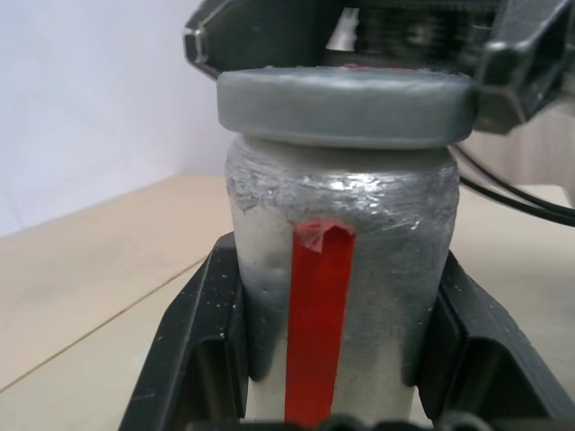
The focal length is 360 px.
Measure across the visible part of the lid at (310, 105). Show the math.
Actual span: about 4.2 cm
Opposite edges: (217, 101), (472, 113)
Span in pixels = sqrt((472 - 217)^2 + (113 - 101)^2) = 255 px
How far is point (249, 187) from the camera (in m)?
0.06
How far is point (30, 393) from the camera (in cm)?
23.4
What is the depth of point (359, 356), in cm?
6.5
